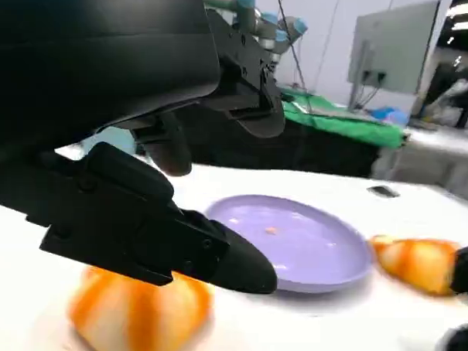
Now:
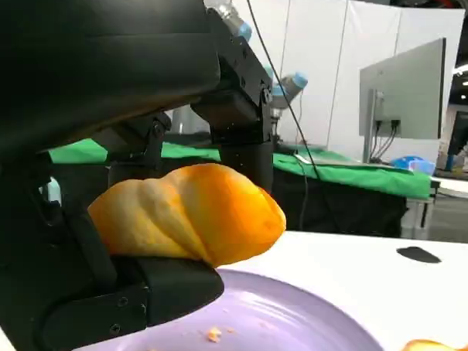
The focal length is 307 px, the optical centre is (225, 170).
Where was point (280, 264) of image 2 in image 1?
[292, 194]
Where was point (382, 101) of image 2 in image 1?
[373, 55]
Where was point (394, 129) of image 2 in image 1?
[380, 81]
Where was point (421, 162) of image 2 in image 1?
[398, 114]
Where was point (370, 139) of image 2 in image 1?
[357, 87]
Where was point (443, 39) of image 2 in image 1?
[438, 2]
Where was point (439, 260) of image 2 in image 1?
[396, 196]
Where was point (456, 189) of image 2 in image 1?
[421, 139]
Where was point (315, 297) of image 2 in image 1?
[322, 214]
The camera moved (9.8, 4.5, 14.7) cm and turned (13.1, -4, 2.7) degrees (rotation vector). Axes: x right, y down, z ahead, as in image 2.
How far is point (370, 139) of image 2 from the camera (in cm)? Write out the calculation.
In image 1: (357, 87)
Lens distortion: small
Corrected for the turn = (357, 87) rotated by (-13.1, 4, -2.7) degrees = (375, 151)
Shift in y = 151 - 139 = 12 px
Pixels from centre = 151 - 170 = -19 px
Depth = (focal length * move down - pixels from centre * move ahead) / shift = (307 * 4.5 - (-19) * 14.7) / 12 = (1381.5 - (-279.3)) / 12 = 1660.8 / 12 = 138.4 cm
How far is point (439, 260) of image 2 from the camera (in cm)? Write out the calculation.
In image 1: (396, 196)
Lens distortion: small
Corrected for the turn = (396, 196) rotated by (-13.1, 4, -2.7) degrees = (437, 263)
Shift in y = 263 - 260 = 3 px, too small to triangulate
Estimated depth: about 43.3 cm
